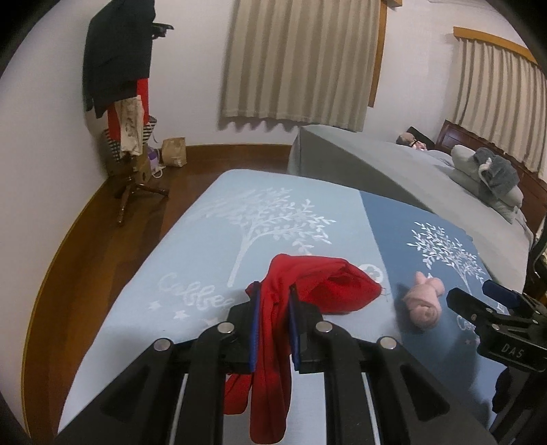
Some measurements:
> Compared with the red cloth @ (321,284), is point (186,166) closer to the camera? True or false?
false
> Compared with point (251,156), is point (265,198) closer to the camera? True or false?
true
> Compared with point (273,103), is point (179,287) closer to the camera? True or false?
true
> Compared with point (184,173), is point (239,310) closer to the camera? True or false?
true
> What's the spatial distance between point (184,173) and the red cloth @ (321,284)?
174.9cm or so.
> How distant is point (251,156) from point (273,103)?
roughly 57.4cm
